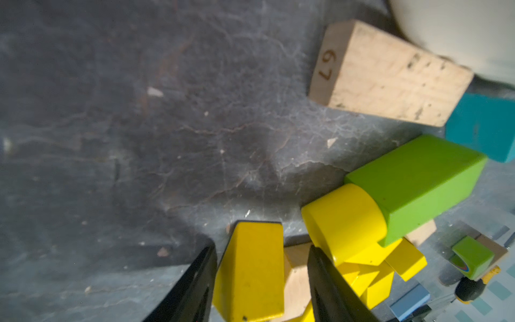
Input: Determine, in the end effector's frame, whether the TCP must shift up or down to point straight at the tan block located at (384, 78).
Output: up
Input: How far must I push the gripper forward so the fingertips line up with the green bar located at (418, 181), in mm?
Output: 11 millimeters
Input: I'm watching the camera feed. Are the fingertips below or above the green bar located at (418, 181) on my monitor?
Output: below
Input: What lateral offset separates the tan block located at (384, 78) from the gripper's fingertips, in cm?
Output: right 4.4 centimeters
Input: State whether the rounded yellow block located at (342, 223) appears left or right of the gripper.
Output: right
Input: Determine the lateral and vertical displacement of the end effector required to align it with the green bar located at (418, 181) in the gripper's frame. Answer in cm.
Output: right 7.7 centimeters / up 3.8 centimeters
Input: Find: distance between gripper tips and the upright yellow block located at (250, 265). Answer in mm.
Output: 9 millimeters
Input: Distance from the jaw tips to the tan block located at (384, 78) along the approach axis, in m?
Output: 0.006 meters
